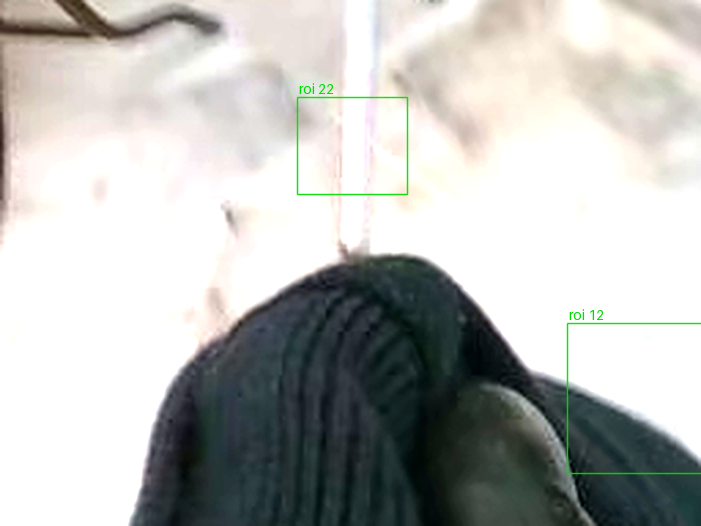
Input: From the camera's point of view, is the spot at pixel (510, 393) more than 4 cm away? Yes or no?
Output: yes
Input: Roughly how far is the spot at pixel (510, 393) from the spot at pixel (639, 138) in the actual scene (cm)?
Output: about 110.0 cm
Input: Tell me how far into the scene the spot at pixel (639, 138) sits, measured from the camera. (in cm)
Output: about 114.8 cm
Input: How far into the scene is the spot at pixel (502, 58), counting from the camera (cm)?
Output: about 125.4 cm
